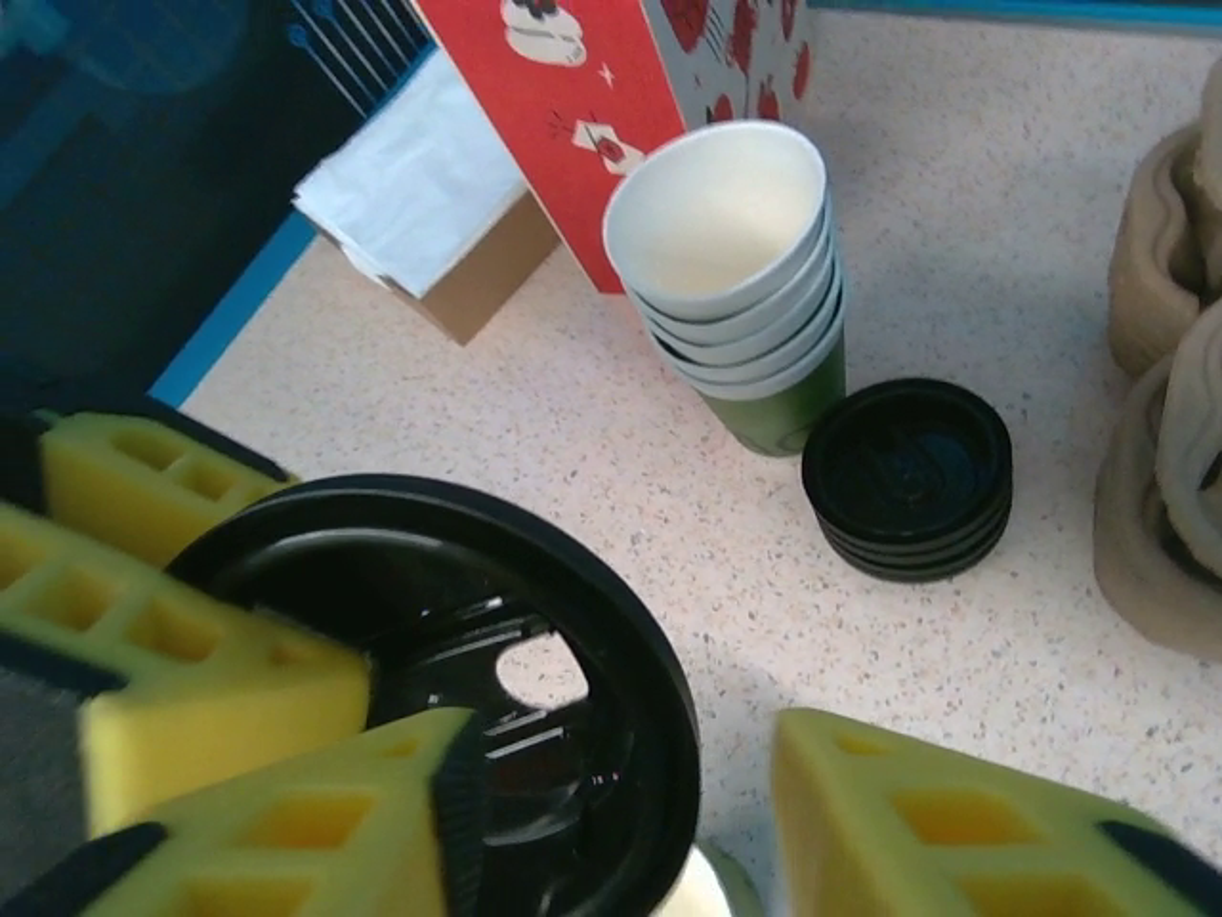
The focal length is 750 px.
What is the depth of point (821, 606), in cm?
37.8
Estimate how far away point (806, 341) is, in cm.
30.7
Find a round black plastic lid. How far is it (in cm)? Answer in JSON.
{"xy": [426, 574], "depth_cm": 11.0}
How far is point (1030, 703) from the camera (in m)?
0.326
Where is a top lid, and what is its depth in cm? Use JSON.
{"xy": [905, 463], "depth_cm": 35.2}
